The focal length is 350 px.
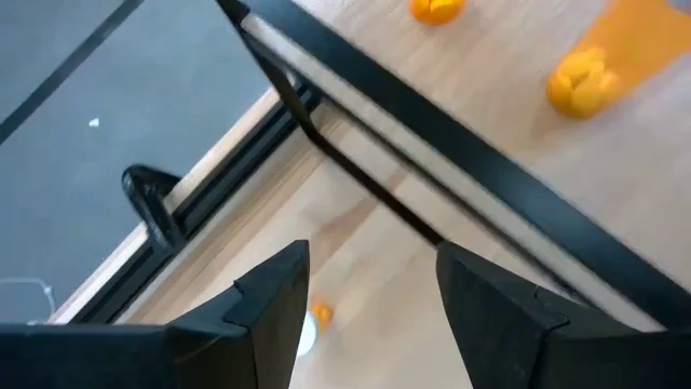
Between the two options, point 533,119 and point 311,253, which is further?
point 311,253

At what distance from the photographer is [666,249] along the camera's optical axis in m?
0.117

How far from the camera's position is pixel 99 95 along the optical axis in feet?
4.433

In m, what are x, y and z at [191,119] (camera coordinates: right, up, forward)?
(-0.573, 0.285, 1.276)

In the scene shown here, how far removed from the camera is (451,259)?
3.69 inches

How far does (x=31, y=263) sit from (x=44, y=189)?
10.90 inches

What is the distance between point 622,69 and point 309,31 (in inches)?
4.31

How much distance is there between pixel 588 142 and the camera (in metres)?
0.125

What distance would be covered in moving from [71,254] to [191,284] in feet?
4.337

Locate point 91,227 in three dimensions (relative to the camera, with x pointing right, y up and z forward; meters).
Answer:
(-0.943, -0.111, 1.271)

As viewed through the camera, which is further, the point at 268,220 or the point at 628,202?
the point at 268,220

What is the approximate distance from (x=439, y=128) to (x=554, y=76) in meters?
0.058

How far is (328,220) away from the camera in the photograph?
0.283 meters

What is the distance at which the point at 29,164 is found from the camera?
135.4 centimetres

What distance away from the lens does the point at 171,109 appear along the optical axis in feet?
4.247

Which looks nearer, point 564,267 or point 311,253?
point 564,267

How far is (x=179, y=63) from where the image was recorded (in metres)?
1.320

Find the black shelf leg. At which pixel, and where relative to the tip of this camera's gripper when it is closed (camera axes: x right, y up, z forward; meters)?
[356,178], offset (-0.003, 0.034, 0.175)
